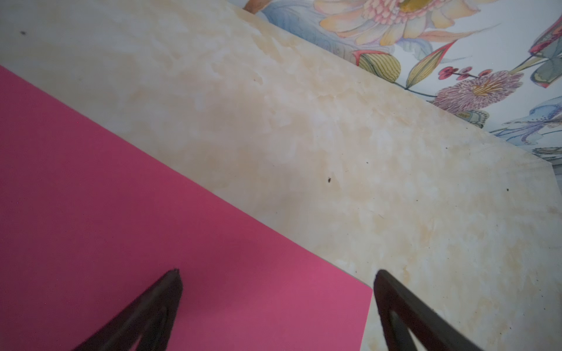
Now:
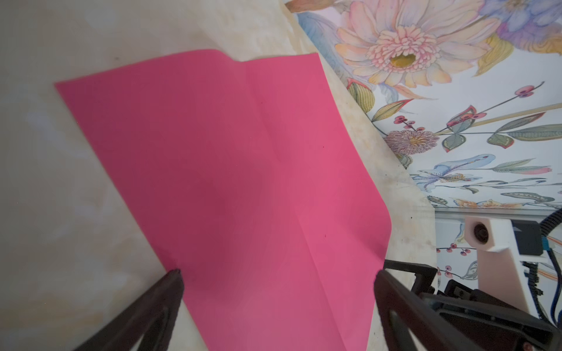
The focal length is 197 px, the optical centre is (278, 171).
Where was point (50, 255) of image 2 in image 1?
out of view
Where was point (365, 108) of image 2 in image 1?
[390, 77]
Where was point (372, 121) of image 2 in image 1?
[407, 87]
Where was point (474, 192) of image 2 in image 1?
out of view
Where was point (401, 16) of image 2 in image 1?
out of view
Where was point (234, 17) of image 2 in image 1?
[179, 54]
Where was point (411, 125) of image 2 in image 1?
[467, 72]
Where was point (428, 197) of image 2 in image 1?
[534, 151]
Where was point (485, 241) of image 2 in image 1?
out of view
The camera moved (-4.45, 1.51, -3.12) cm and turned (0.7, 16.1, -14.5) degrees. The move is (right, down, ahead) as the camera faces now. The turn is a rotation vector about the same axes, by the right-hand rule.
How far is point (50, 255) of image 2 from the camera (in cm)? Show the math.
Match in image 1: out of view, so can't triangulate
Depth ≈ 7.0 cm
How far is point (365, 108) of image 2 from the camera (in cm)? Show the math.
Match in image 1: (390, 77)
Lens distortion: small
Without the rotation = (390, 77) rotated by (-0.7, -16.1, 14.5) degrees = (342, 112)
Parallax in x = 342 - 365 = -23 px
Pixels from centre = 342 - 278 = 64 px
Depth = (focal length × move right - pixels from centre × move ahead) / parallax = (197 × (-4.45) - 64 × (-3.12)) / (-23) = (-876.65 - (-199.68)) / (-23) = -676.97 / (-23) = 29.4 cm
